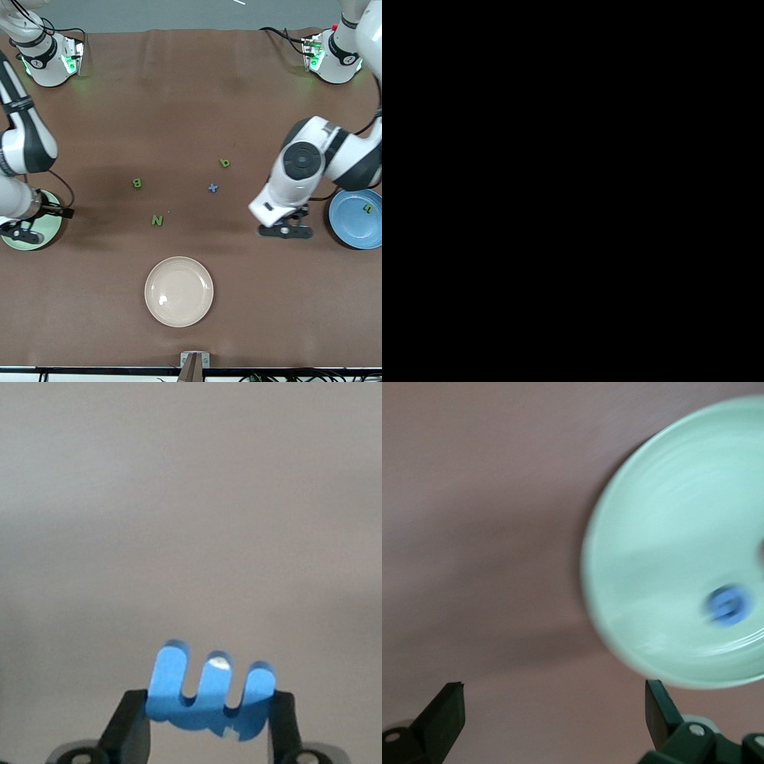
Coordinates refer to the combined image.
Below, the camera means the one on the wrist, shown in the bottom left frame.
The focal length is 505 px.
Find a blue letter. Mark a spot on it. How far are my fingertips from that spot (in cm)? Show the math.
Where the fingertips would meet: pixel (206, 737), depth ≈ 16.4 cm
Blue letter: pixel (208, 689), depth ≈ 15.4 cm
Forward = object depth - fingertip depth = 15.4 - 16.4 = -1.0 cm
Right of the fingertips ≈ 0.1 cm
Down from the fingertips ≈ -1.9 cm
Distance = √(forward² + right² + down²) = √((-1.0)² + 0.1² + (-1.9)²) = 2.1 cm
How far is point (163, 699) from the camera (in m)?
0.154
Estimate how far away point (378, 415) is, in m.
0.273
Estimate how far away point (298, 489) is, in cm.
28.2
